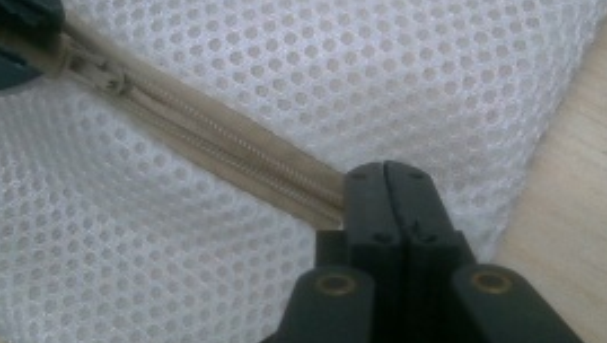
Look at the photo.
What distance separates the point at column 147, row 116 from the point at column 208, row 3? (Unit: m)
I get 0.033 metres.
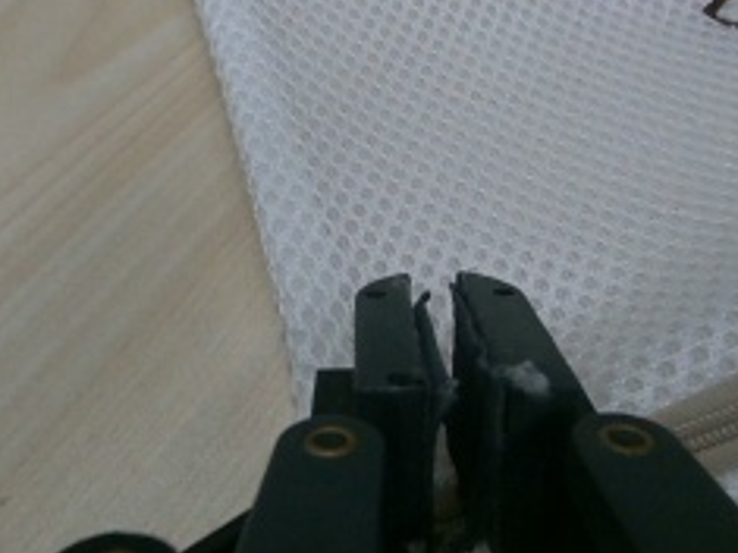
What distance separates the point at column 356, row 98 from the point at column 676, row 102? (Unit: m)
I get 0.065 metres.
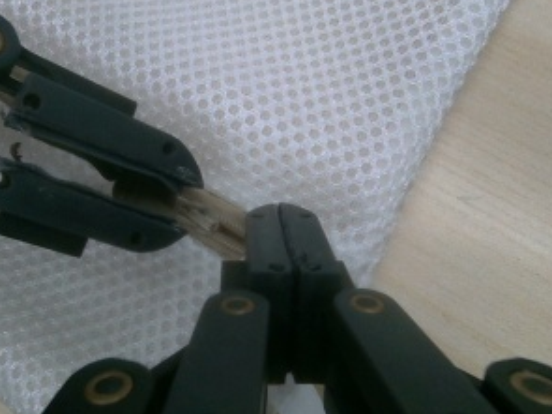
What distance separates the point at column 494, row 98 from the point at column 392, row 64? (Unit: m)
I get 0.029 metres.
